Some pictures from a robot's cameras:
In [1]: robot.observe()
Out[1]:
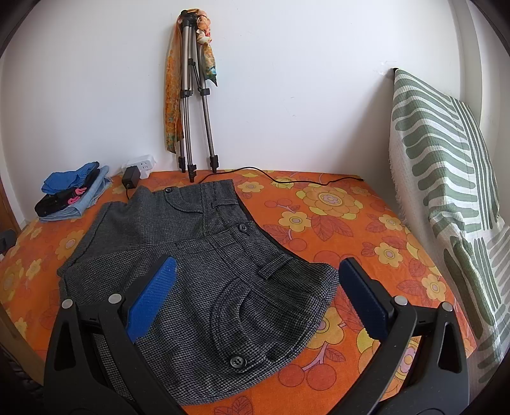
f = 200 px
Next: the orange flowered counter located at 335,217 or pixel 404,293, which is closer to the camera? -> Pixel 404,293
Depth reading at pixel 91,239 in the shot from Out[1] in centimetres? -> 28.7 cm
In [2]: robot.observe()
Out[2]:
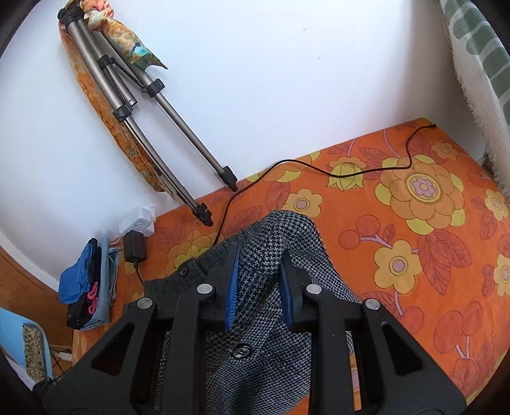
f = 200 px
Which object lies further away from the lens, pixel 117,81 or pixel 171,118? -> Pixel 171,118
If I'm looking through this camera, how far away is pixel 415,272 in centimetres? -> 16.4 cm
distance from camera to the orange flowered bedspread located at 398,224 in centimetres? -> 21.2 cm
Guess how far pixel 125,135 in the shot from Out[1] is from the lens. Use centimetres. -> 52.9 cm
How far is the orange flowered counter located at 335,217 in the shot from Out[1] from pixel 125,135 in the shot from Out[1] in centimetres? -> 67.7 cm
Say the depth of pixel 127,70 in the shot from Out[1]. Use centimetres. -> 41.7 cm
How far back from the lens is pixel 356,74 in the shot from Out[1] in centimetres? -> 45.1 cm
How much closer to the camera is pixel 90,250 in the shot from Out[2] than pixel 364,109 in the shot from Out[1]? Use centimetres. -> 14.1 cm
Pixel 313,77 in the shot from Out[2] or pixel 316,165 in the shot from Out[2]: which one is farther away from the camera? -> Pixel 316,165 in the shot from Out[2]
